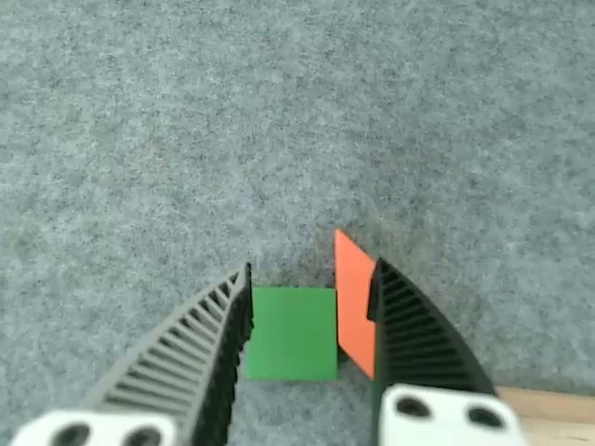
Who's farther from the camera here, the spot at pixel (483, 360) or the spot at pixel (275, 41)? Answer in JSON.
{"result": "spot at pixel (275, 41)"}
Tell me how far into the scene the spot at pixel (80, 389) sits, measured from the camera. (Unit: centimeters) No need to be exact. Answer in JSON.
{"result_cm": 16}
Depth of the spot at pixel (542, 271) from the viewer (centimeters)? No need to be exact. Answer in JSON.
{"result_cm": 19}
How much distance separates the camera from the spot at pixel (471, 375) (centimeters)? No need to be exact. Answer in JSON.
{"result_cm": 8}
